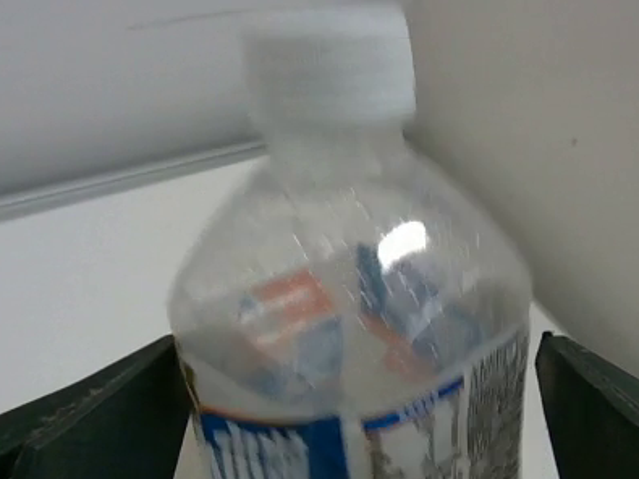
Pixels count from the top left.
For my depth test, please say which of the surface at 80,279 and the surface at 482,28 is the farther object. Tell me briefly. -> Looks like the surface at 482,28.
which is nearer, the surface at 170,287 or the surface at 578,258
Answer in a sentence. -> The surface at 170,287 is nearer.
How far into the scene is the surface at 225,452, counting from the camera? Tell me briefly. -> 0.128 meters from the camera.
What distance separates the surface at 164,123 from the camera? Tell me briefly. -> 0.718 meters, roughly.
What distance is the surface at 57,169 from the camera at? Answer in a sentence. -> The surface at 57,169 sits about 0.679 meters away.
